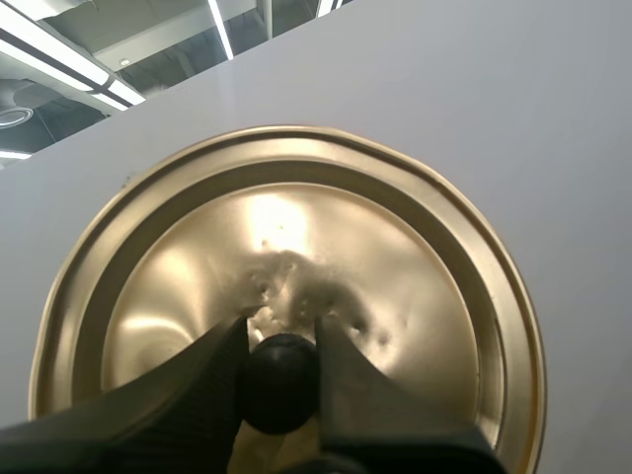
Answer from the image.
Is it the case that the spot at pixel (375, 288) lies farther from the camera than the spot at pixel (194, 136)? no
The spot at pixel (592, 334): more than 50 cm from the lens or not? no
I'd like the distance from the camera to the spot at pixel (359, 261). Depth: 14.2 cm.
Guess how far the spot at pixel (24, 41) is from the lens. It's about 205.0 cm away.
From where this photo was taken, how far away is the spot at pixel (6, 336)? About 37.6 cm from the camera.
